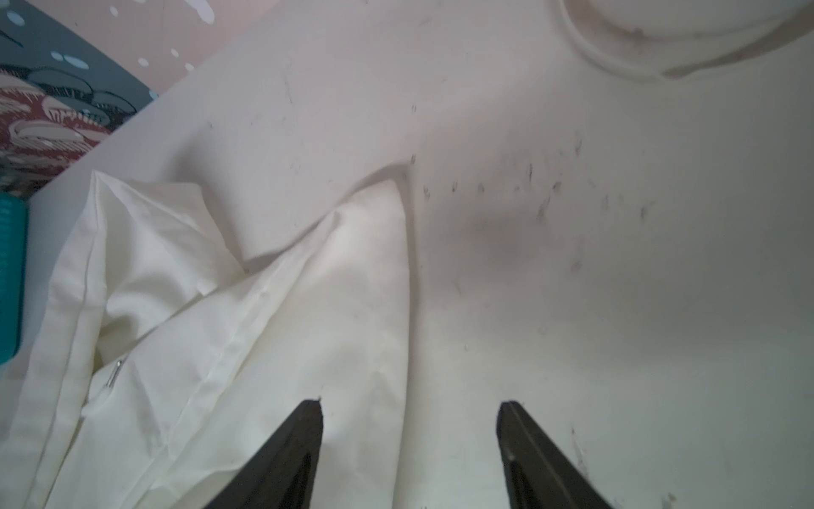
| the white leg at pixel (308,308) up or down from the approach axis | down |
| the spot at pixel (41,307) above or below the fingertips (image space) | above |
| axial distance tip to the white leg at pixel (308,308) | 8.3cm |
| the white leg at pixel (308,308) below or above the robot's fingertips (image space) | above |
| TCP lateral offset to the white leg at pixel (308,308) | left 6.4cm |
